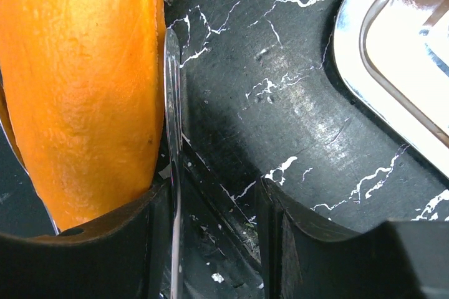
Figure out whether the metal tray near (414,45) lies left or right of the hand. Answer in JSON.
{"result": "right"}
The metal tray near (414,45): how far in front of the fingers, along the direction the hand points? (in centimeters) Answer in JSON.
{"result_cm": 4.8}
